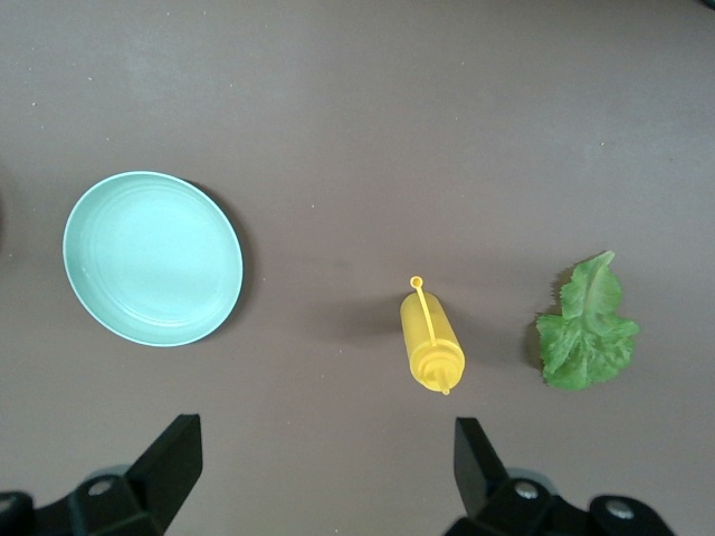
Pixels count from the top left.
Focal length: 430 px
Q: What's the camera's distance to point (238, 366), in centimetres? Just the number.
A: 53.1
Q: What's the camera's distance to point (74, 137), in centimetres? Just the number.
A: 46.6
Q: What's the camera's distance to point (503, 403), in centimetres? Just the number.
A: 53.9
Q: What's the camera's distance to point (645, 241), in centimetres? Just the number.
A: 48.3
